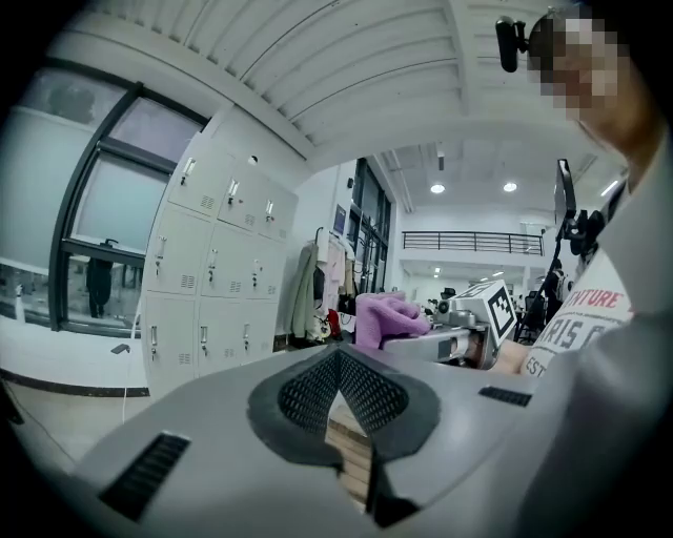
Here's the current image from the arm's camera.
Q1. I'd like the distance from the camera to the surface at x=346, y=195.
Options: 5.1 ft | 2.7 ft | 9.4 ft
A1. 9.4 ft

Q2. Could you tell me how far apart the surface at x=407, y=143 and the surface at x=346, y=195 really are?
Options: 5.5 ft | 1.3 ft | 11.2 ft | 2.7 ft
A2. 5.5 ft

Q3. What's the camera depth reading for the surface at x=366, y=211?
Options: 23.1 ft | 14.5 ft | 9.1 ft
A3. 14.5 ft

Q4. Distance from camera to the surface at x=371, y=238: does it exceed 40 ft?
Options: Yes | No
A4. No

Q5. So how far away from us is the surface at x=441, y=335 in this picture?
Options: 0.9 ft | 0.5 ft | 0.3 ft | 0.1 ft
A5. 0.5 ft

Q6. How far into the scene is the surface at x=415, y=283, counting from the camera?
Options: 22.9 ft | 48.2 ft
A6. 22.9 ft

